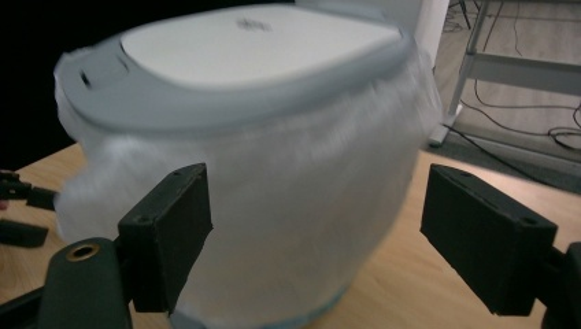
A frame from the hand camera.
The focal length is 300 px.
depth at the spot at x=113, y=180 = 116 mm.
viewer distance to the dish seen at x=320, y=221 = Dish not found.
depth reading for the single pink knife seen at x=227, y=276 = No single pink knife in this image.
estimated 3D distance, the spot at x=510, y=307 to the wrapped cooker seen at x=261, y=170 = 88 mm.
